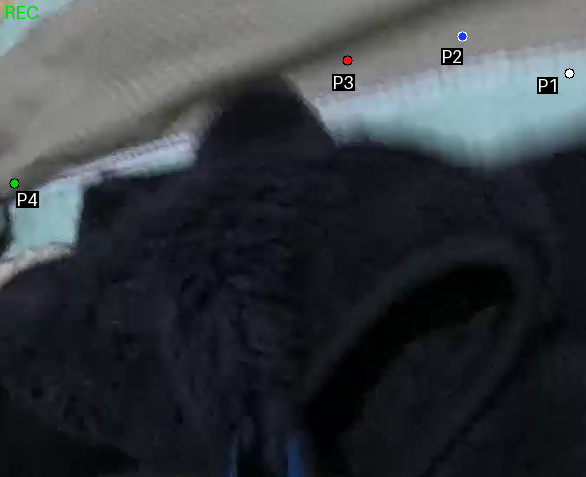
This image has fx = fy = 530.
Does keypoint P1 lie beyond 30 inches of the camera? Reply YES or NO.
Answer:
NO
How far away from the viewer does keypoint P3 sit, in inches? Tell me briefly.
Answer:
Keypoint P3 sits about 15.2 inches away.
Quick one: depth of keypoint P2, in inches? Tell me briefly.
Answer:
It's roughly 13.6 inches from the lens.
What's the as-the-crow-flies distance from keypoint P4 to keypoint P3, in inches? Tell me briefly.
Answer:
roughly 15.9 inches
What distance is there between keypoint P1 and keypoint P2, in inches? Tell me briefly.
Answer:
roughly 3.2 inches
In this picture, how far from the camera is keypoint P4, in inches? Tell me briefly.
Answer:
21.9 inches or so.
